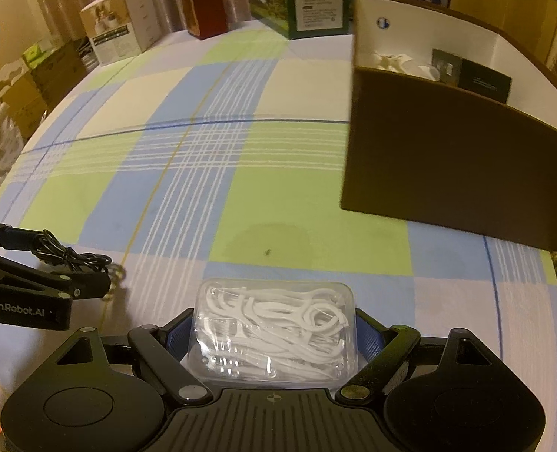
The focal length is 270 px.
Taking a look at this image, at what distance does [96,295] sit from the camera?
0.517 feet

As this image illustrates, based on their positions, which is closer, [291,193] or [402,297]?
[402,297]

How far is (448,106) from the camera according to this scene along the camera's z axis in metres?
0.11

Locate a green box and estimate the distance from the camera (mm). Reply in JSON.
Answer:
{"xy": [311, 12], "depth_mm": 389}

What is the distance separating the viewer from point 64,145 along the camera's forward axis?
0.33 metres

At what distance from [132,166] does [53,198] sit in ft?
0.41

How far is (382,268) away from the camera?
0.18 metres

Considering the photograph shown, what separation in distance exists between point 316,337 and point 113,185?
25.7 centimetres

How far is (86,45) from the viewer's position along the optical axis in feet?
3.14

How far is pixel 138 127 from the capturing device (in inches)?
12.33

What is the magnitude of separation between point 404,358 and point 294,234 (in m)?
0.14

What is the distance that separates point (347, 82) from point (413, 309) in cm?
29.5

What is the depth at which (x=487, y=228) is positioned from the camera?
178 millimetres

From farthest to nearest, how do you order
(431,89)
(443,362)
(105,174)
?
1. (105,174)
2. (431,89)
3. (443,362)

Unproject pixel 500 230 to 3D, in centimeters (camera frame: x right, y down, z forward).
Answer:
(18.0, -0.1, 17.3)

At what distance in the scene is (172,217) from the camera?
8.73 inches

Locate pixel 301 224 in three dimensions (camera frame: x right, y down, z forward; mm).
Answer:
(17, -1, 207)

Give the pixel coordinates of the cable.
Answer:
(70,255)

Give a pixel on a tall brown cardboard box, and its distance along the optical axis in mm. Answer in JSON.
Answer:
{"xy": [459, 163], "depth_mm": 140}

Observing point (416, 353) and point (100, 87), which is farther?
point (100, 87)

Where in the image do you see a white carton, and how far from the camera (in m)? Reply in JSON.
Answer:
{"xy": [122, 30], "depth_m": 0.439}
